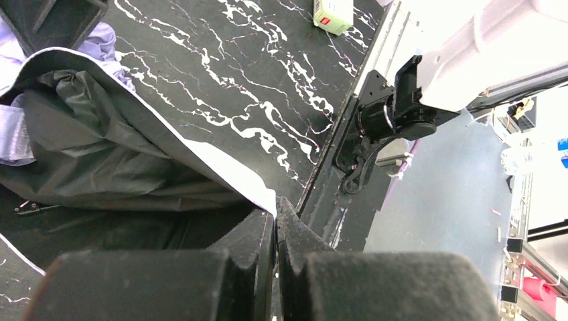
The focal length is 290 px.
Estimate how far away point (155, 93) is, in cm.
32.0
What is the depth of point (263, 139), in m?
0.377
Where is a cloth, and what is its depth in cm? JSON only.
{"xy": [97, 47], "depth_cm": 21.6}
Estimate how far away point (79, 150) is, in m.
0.179
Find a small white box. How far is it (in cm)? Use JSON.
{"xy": [339, 18], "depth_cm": 43.5}
